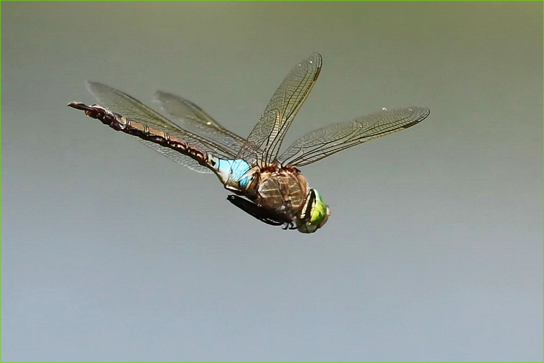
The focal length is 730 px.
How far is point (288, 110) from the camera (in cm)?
18.0
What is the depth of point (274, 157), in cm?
18.0
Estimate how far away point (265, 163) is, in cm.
17.8
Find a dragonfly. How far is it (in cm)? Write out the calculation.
Position in the image: (252, 153)
Opposite edges: (70, 104), (424, 118)
Size in pixels = sqrt((424 - 70)^2 + (118 - 104)^2) = 354 px
Physical size ≈ 8.6 cm
Distance from the camera = focal length * physical size / size in pixels = 730 * 8.6 / 354 = 17.7 cm
